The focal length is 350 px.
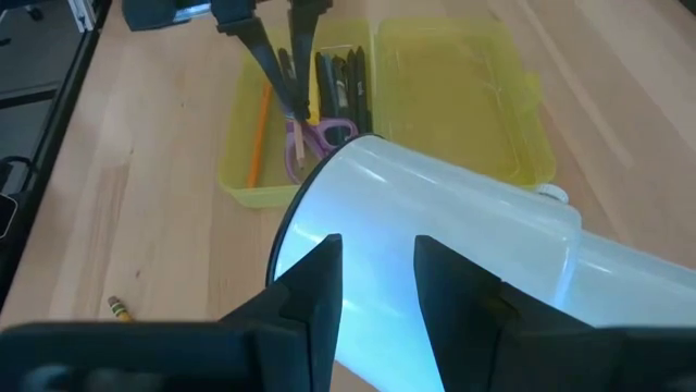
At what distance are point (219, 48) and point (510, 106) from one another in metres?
0.357

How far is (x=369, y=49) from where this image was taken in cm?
40.5

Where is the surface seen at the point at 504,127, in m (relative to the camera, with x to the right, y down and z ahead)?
(0.149, -0.064, 0.335)

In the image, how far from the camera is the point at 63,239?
1.094 feet

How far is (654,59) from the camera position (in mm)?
354

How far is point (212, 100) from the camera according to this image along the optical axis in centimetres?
40.4

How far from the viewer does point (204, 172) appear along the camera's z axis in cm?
35.3

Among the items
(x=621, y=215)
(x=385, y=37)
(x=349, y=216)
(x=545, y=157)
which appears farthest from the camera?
(x=385, y=37)

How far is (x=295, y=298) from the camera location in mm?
66

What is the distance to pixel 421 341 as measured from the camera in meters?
0.118

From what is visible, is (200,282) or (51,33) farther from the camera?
(51,33)

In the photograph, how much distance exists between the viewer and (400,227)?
0.125 m

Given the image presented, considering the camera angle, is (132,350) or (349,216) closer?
(132,350)

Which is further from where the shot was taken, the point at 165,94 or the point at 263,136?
the point at 165,94

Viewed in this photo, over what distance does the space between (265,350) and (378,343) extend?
3.83 inches

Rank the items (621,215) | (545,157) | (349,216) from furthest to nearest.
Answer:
1. (545,157)
2. (621,215)
3. (349,216)

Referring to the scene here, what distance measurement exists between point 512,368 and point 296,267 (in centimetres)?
4.7

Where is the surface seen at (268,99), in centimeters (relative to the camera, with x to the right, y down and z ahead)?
(-8.8, -10.5, 38.8)

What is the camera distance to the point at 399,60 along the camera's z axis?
399 millimetres

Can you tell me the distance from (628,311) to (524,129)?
24.9cm

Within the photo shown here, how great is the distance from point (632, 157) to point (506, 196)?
0.845 feet

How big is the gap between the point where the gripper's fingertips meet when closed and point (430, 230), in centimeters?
2.3

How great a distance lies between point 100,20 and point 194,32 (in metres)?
0.165

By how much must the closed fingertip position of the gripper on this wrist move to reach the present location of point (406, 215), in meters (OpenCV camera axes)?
(0.010, -0.011, 0.018)

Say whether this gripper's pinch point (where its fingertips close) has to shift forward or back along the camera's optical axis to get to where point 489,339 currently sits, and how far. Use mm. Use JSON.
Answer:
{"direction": "back", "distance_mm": 47}

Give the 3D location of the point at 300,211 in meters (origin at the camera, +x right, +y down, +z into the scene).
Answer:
(-0.018, 0.006, 0.136)

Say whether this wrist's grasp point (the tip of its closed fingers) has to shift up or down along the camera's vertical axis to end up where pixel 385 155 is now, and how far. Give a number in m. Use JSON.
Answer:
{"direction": "up", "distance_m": 0.035}
